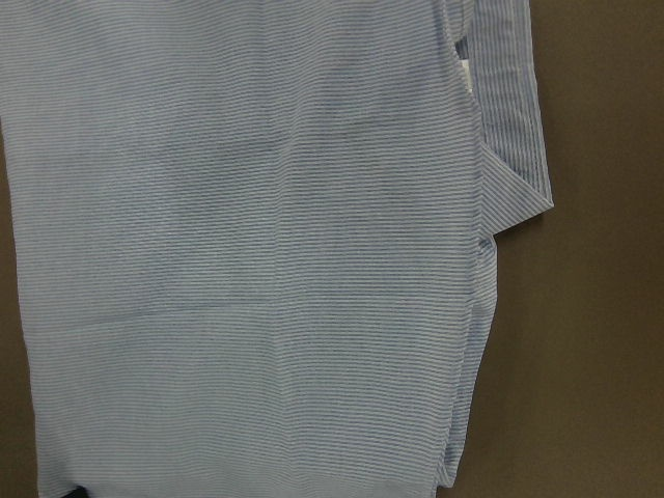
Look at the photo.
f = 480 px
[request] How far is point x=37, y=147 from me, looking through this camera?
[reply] 14.5 in.
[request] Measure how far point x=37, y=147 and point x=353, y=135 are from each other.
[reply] 9.8 in.
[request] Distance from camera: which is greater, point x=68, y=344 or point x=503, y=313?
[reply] Point x=68, y=344.
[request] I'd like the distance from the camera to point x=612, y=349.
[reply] 11.3 in.
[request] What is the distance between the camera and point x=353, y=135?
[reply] 12.1 in.
